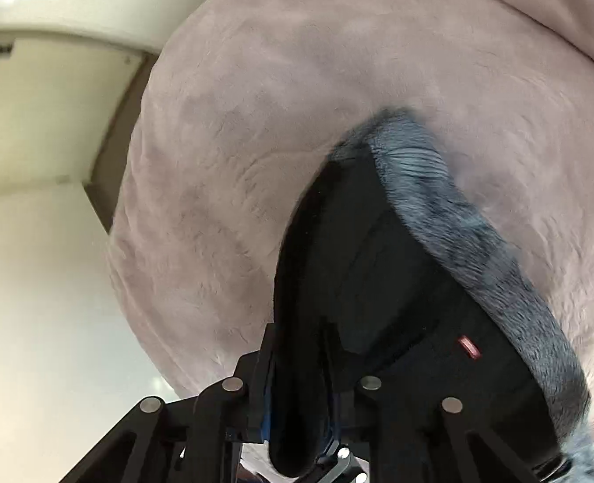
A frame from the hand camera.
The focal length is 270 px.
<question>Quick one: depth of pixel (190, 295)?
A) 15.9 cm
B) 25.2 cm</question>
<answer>B)</answer>
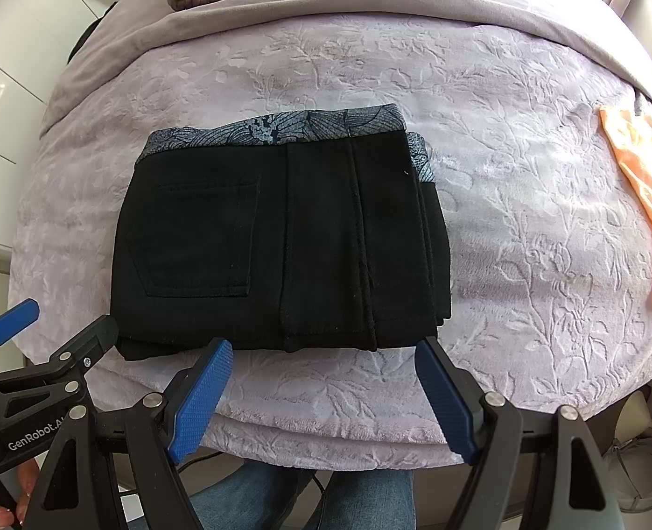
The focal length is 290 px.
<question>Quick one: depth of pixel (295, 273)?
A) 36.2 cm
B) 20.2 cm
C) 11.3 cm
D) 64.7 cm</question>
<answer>B)</answer>
